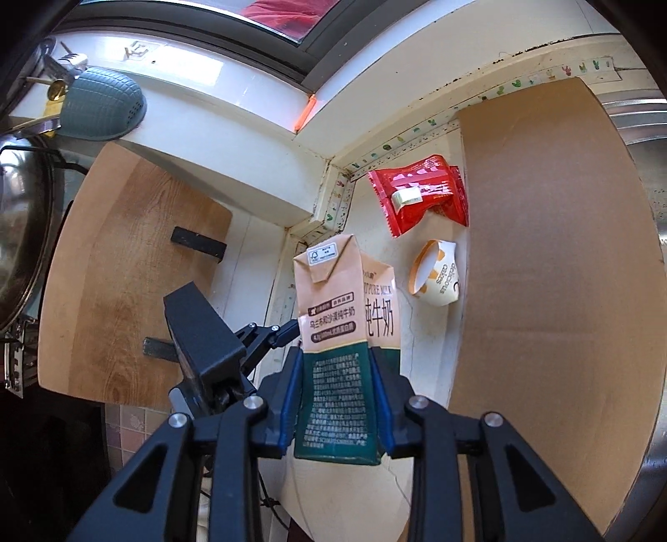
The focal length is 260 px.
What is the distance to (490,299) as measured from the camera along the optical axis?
159 millimetres

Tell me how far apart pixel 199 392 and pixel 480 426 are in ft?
0.471

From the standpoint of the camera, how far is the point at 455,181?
0.201 m

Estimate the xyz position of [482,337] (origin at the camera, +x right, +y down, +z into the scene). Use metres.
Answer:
(0.105, 0.036, 0.156)

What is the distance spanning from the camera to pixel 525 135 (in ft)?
0.482

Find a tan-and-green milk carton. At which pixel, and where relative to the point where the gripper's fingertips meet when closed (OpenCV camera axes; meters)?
(346, 334), offset (0.004, -0.016, -0.021)

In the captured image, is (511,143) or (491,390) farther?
(511,143)

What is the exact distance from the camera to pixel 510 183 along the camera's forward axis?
6.25 inches

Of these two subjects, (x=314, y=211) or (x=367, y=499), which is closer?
(x=367, y=499)

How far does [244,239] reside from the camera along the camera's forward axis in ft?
1.270

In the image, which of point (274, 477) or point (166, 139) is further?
point (274, 477)

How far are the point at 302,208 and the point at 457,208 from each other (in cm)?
22.5

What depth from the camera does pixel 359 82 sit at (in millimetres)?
225

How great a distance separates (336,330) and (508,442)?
8.2 centimetres

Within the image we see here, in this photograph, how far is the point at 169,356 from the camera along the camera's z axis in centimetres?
26.0

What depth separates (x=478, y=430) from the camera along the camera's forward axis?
64 mm

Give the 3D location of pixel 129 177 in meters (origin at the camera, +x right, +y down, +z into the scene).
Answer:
(-0.247, -0.131, 0.210)

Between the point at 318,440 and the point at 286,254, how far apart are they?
0.353 meters
